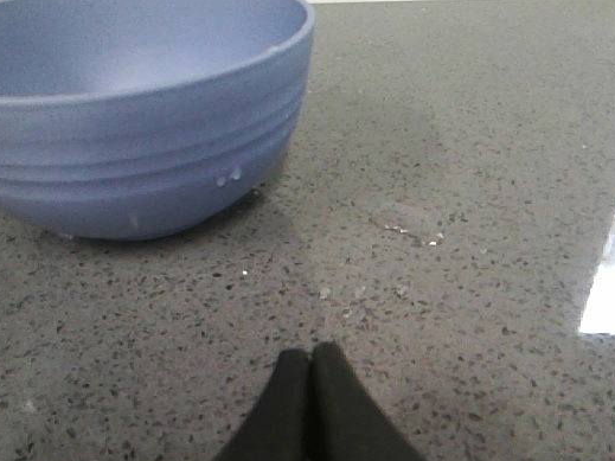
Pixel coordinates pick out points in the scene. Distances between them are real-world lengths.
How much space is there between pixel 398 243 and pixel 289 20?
0.104m

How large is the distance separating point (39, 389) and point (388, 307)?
108 millimetres

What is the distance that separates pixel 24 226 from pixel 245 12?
13.5 centimetres

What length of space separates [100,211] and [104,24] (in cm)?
13.1

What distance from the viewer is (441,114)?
31.8cm

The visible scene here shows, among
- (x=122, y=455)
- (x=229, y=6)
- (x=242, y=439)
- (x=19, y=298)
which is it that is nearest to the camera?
(x=242, y=439)

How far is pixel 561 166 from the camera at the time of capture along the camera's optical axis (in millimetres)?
266

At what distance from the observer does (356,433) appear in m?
0.081

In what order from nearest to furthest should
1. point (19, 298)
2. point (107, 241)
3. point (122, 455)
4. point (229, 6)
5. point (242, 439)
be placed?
point (242, 439)
point (122, 455)
point (19, 298)
point (107, 241)
point (229, 6)

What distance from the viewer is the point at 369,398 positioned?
9.1cm

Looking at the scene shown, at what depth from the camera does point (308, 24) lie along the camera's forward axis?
0.200 meters

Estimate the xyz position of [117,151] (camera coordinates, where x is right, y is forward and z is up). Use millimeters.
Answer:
(-57, 175, 24)

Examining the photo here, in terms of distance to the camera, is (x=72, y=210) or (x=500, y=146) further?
(x=500, y=146)

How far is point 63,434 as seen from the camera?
0.156 metres

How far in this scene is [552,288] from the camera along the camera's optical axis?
0.197 metres

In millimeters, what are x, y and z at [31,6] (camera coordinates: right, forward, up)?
(-123, 262, 100)

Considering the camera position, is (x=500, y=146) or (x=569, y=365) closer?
(x=569, y=365)

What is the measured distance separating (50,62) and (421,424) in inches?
8.98

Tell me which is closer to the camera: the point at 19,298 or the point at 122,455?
the point at 122,455

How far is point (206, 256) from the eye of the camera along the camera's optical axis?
8.59 inches

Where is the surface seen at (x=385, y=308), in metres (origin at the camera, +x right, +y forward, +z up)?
(0.026, 0.192, -0.026)

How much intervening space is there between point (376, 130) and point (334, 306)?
0.138 metres

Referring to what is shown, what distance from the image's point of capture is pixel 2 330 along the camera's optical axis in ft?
0.624
